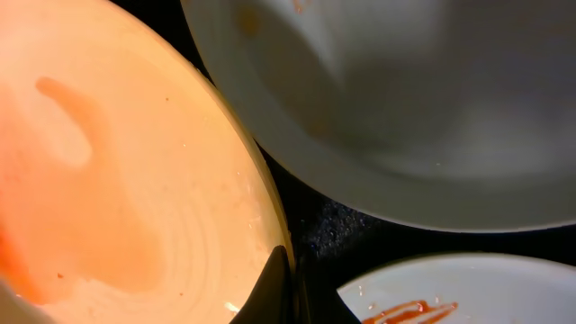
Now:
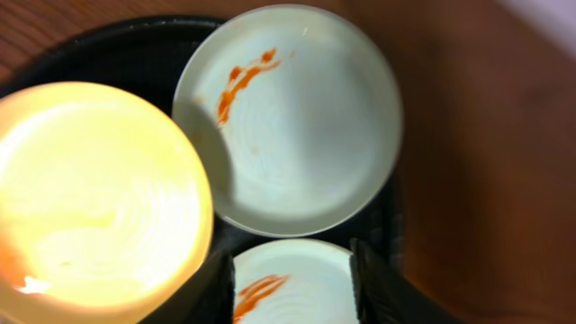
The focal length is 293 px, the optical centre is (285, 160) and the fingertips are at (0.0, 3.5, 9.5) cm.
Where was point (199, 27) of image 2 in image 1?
out of view
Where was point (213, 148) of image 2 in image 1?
[282, 36]
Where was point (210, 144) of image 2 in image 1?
[273, 31]
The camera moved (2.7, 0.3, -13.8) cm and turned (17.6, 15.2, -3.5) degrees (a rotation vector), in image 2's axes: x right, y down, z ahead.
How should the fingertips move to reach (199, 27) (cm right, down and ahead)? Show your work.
In image 1: out of view, so can't triangulate
Estimated depth ≈ 24.6 cm
Right of the camera ≈ -7.3 cm
Down from the camera ≈ -11.3 cm
Offset = (right, down, depth) - fingertips = (-7.3, -11.3, 24.6) - (0.0, 3.5, 9.5) = (-7.3, -14.8, 15.1) cm
Would closing now pinch that exact spot? no
